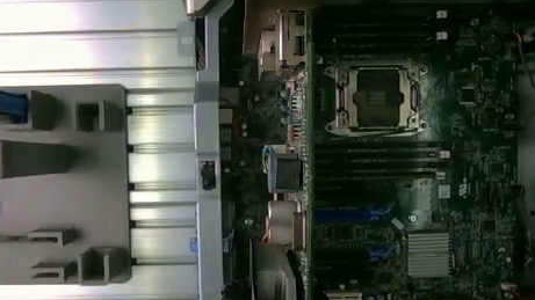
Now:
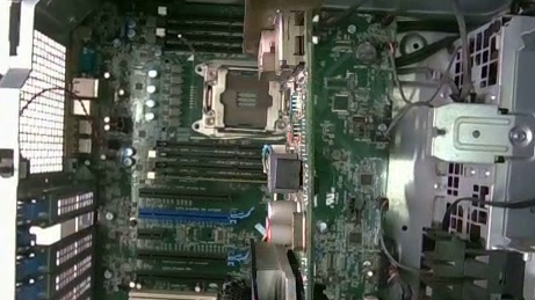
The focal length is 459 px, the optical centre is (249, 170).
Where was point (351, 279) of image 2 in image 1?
[487, 266]
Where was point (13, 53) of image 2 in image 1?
[200, 68]
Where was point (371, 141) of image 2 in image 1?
[499, 131]
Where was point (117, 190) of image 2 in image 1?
[255, 195]
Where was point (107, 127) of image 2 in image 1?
[245, 134]
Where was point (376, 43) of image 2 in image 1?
[499, 34]
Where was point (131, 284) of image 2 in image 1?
hidden
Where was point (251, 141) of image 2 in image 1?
[383, 139]
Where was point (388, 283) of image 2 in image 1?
[524, 267]
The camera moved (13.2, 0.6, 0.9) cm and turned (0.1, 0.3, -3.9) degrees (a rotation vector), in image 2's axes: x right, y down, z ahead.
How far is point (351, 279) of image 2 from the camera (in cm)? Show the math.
Match in image 1: (487, 266)
Lens distortion: small
Corrected for the turn = (487, 266) rotated by (-0.1, -0.3, 3.9) degrees = (477, 282)
Parallax in x = 477 - 351 = 126 px
Pixels from centre = 477 - 249 = 228 px
Depth = (focal length × move right - pixels from centre × move ahead) / parallax = (459 × 13.2 - 228 × 0.9) / 126 = (6058.8 - 205.2) / 126 = 5853.6 / 126 = 46.5 cm
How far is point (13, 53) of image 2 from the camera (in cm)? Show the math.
Match in image 1: (200, 68)
Lens distortion: small
Corrected for the turn = (200, 68) rotated by (-0.1, -0.3, 3.9) degrees = (205, 66)
Parallax in x = 205 - 13 = 192 px
Pixels from centre = 205 - 249 = -44 px
Depth = (focal length × move right - pixels from centre × move ahead) / parallax = (459 × 13.2 - (-44) × 0.9) / 192 = (6058.8 - (-39.6)) / 192 = 6098.4 / 192 = 31.8 cm
